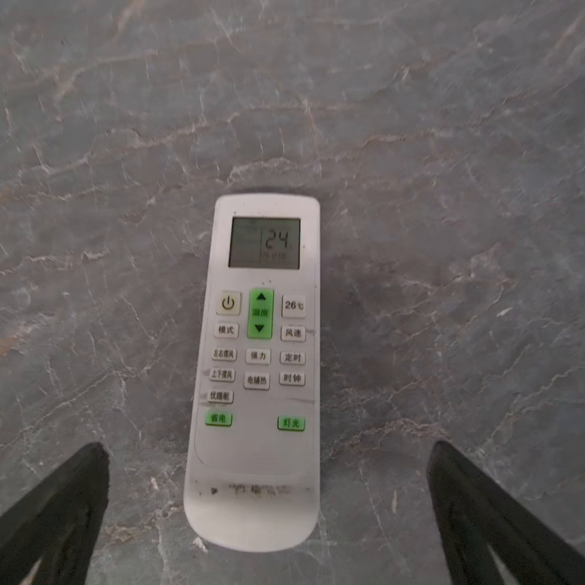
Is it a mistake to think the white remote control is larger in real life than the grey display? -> no
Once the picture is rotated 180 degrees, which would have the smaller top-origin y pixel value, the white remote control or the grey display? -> the white remote control
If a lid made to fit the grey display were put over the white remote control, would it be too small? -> yes
